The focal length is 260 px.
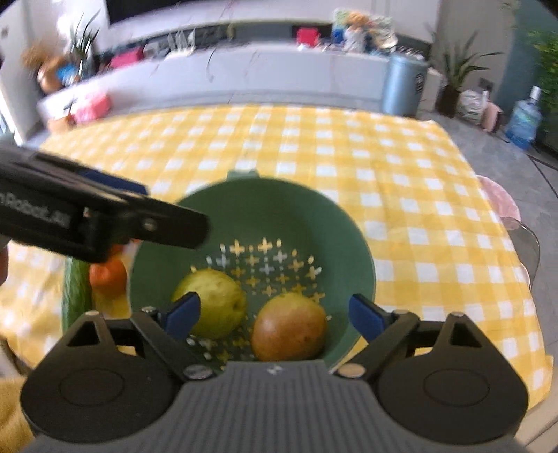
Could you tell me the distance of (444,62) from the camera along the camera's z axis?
131.9cm

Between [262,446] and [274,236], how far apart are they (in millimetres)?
258

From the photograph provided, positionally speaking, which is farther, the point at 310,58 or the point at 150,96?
the point at 150,96

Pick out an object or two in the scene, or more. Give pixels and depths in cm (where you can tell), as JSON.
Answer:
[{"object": "reddish-brown pear", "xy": [289, 327], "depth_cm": 18.7}, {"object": "chair", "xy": [502, 205]}, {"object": "cucumber", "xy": [76, 289], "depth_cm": 22.7}, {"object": "yellow-green pear", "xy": [212, 301], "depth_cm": 20.2}, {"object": "green colander", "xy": [286, 212], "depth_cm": 26.6}, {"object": "tablecloth", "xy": [383, 163], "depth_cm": 40.2}]

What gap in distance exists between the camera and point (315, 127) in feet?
1.549

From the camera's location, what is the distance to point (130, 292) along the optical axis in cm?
17.7

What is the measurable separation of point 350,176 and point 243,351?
0.289 m

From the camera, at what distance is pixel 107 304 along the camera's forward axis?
0.253 meters

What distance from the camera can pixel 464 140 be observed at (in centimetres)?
130.8

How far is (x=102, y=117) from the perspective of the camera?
1535mm

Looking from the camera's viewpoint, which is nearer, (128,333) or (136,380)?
(136,380)

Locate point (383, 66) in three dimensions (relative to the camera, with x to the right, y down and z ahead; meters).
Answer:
(0.676, -1.060, 1.278)

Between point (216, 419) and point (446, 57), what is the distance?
2.108m

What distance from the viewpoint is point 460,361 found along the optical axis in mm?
50

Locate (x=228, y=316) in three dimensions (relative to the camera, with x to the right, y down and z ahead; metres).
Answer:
(-0.038, 0.067, 0.206)

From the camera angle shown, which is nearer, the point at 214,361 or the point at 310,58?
the point at 214,361

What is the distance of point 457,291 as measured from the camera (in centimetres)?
25.6

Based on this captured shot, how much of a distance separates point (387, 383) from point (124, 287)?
286 millimetres
